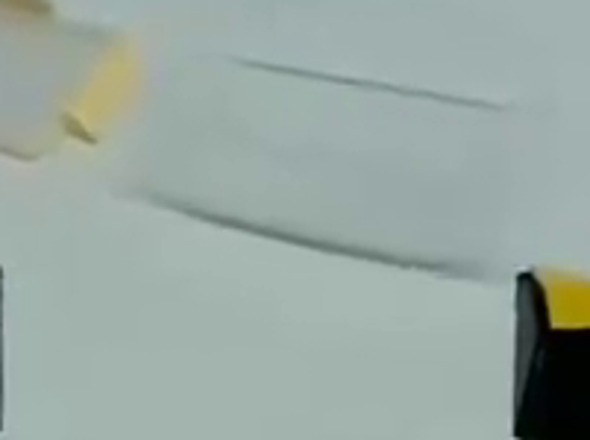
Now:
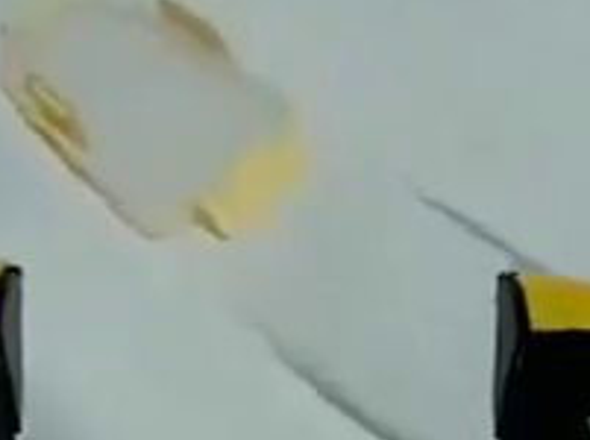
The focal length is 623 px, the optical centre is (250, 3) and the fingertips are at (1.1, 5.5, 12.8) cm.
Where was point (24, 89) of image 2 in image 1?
out of view
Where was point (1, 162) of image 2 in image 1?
out of view
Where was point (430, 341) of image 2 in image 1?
[292, 161]
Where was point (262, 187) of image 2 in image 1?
[114, 95]
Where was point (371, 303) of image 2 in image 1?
[230, 148]
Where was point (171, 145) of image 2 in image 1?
[30, 89]
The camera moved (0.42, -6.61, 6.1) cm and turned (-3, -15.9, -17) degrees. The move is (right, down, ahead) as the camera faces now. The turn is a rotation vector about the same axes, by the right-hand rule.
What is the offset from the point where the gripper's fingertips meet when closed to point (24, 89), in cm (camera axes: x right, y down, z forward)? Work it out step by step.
In image 1: out of view, so can't triangulate
Depth ≈ 31.2 cm
Right of the camera ≈ -11.9 cm
Down from the camera ≈ 4.5 cm
Offset = (right, down, depth) − fingertips = (-11.9, 4.5, 31.2) − (1.1, 5.5, 12.8) = (-13.0, -1.0, 18.4) cm
Between the fingers? no
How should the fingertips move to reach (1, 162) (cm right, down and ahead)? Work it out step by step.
In image 1: out of view, so can't triangulate
Depth ≈ 29.9 cm
Right of the camera ≈ -13.0 cm
Down from the camera ≈ 8.3 cm
Offset = (right, down, depth) − fingertips = (-13.0, 8.3, 29.9) − (1.1, 5.5, 12.8) = (-14.1, 2.8, 17.1) cm
Between the fingers? no
